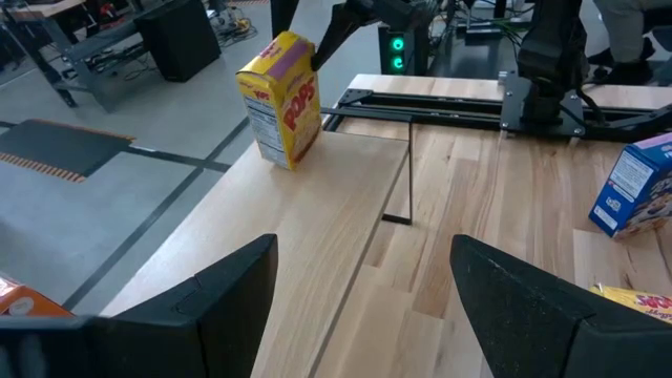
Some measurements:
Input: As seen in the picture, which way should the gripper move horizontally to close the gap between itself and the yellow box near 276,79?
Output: Left
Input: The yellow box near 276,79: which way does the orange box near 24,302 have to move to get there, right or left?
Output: Right
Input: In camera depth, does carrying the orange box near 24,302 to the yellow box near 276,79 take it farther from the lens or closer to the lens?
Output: Farther
